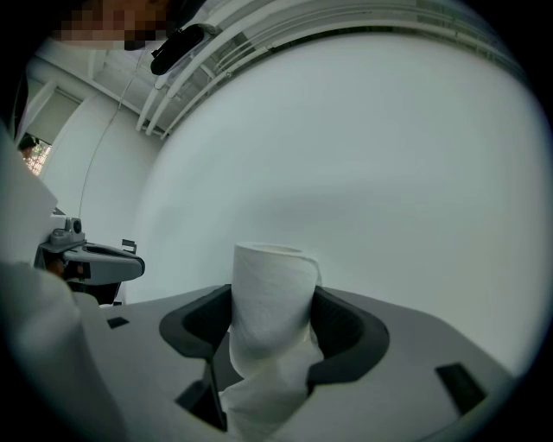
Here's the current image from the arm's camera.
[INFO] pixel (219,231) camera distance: 8.4 inches.
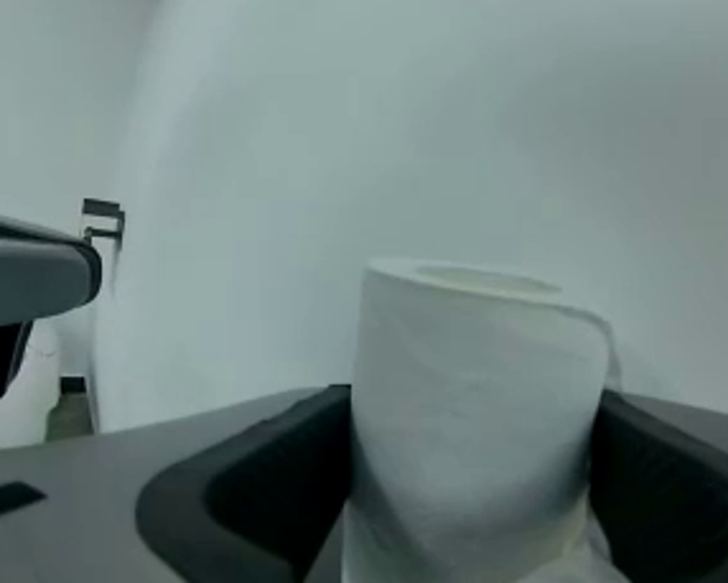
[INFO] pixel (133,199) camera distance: 32.9 inches.
